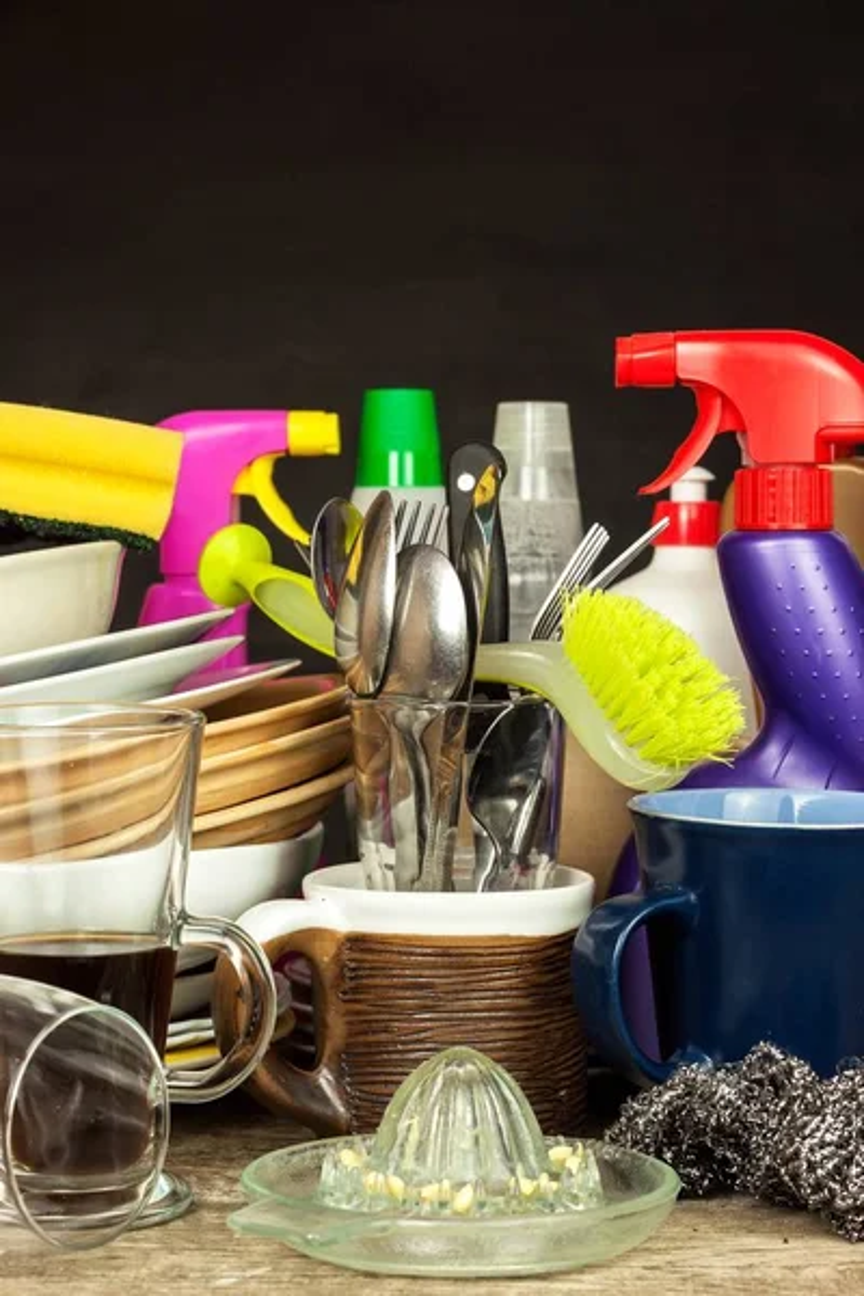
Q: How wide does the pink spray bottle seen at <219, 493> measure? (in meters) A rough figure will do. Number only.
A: 0.1
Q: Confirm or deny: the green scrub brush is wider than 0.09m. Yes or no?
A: No.
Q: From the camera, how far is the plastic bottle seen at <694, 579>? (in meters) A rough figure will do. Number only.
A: 1.4
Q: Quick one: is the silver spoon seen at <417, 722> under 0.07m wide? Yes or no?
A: Yes.
